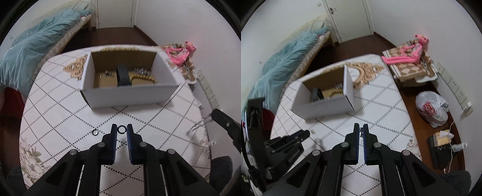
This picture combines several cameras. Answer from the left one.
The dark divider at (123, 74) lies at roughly 18.0 centimeters from the camera.
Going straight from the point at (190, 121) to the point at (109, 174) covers 22.8 centimeters.
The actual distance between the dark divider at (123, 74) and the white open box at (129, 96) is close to 4.7 centimeters.
